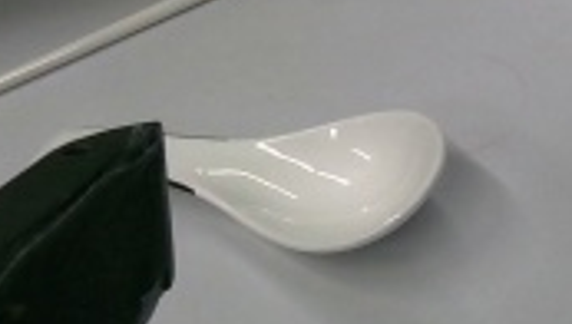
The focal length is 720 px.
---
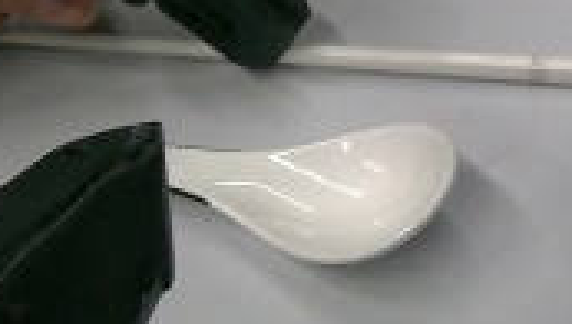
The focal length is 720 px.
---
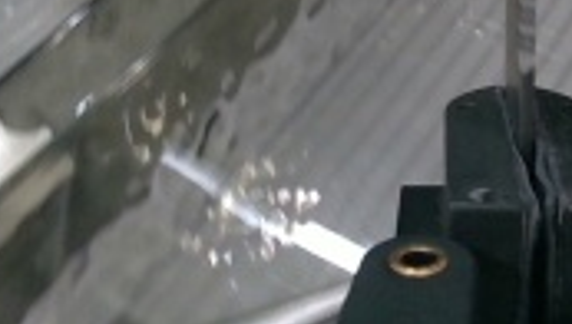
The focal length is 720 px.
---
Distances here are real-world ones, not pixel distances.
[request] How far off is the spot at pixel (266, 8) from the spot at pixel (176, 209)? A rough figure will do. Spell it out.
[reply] Seventy-two millimetres.
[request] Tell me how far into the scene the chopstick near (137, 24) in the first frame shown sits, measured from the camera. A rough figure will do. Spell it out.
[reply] Two hundred seventy-eight millimetres.
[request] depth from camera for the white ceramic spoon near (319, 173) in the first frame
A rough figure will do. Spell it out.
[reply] One hundred eighty-five millimetres.
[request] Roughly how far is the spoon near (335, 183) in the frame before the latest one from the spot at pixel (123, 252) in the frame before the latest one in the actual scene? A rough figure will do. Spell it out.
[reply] One hundred eight millimetres.
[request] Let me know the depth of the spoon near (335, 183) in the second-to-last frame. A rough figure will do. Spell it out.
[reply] One hundred eighty-seven millimetres.
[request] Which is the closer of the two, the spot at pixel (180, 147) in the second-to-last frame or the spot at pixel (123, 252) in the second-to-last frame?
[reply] The spot at pixel (123, 252) in the second-to-last frame.
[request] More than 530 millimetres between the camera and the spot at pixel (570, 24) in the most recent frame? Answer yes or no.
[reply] No.
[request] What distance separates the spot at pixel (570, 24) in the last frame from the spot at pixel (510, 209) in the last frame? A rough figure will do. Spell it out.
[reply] Two hundred twenty-six millimetres.
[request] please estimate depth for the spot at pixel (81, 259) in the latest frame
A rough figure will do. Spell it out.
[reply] Two hundred thirty millimetres.
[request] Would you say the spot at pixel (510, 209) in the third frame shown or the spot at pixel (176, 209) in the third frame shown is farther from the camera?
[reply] The spot at pixel (176, 209) in the third frame shown.
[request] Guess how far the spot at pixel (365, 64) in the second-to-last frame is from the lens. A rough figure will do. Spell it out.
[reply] Two hundred twenty-nine millimetres.
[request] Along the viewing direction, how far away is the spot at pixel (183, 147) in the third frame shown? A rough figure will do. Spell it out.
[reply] Two hundred thirty millimetres.
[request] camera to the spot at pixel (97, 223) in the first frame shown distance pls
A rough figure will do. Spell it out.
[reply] Seventy-seven millimetres.
